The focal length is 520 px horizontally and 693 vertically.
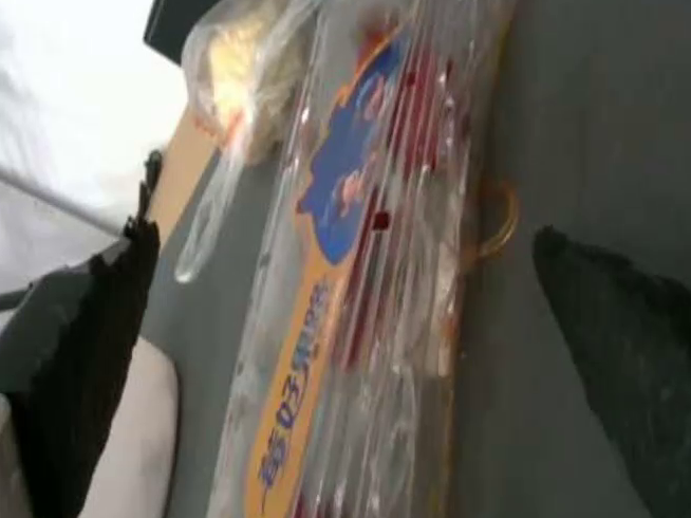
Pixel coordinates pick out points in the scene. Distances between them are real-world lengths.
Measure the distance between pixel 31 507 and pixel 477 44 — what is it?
0.523ft

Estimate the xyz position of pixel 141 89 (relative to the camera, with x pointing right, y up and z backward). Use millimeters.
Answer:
(-328, 204, -796)

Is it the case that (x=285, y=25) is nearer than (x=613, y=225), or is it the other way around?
(x=613, y=225)

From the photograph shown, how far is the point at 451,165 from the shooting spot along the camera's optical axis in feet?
0.522

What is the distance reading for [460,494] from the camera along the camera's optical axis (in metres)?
0.151

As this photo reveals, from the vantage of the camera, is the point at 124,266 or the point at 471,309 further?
the point at 471,309

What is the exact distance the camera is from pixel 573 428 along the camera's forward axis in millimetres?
128

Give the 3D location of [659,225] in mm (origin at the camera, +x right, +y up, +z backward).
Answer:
(72, 6, -123)

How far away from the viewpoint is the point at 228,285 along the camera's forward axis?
0.361 meters

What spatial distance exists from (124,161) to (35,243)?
253 mm

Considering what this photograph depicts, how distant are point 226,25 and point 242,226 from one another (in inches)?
4.17

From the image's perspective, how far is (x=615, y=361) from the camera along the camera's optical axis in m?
0.104

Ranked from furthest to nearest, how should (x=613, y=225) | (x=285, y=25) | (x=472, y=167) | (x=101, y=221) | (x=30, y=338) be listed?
(x=101, y=221) > (x=285, y=25) > (x=472, y=167) > (x=613, y=225) > (x=30, y=338)

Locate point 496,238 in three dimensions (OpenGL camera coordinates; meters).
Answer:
(0.047, 0.005, -0.164)

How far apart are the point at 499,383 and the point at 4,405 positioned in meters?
0.122

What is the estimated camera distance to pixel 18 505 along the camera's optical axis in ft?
0.232

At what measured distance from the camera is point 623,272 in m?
0.107

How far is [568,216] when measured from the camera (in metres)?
0.145

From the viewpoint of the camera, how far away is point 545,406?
0.445ft

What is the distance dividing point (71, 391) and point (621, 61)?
14.6 cm

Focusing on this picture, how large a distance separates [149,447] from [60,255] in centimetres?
79.3

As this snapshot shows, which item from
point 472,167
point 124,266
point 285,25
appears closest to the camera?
point 124,266

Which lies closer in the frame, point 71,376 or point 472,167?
point 71,376
